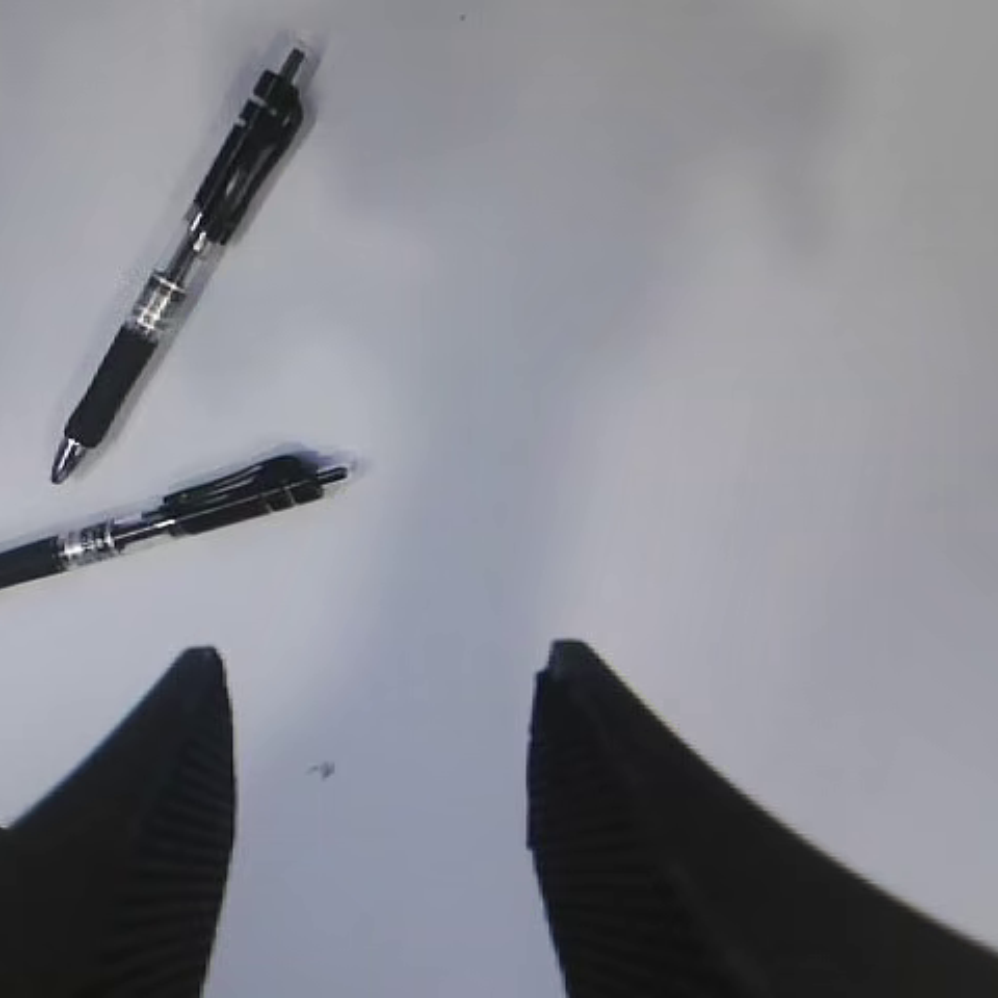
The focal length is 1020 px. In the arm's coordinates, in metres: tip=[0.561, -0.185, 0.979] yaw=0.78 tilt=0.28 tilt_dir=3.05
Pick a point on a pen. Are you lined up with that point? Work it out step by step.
Pen: at (267, 125)
Where the gripper would land: (475, 413)
Gap right in the image ≈ -0.061 m
Gap up in the image ≈ 0.081 m
Image right, in the arm's axes = (cos(yaw), sin(yaw)) = (cos(0.78), sin(0.78)) = (0.711, 0.703)
Image up, in the arm's axes = (-sin(yaw), cos(yaw)) = (-0.703, 0.711)
Move = gap right · image right + gap up · image up = -0.061 · (0.711, 0.703) + 0.081 · (-0.703, 0.711) = (-0.100, 0.015) m
New position = tip + move = (0.561, -0.185) + (-0.100, 0.015) = (0.461, -0.170) m
Length of the move = √((-0.100)² + 0.015²) = 0.101 m
Lined up (within 0.02 m)? 0.101 ≥ 0.02, so no
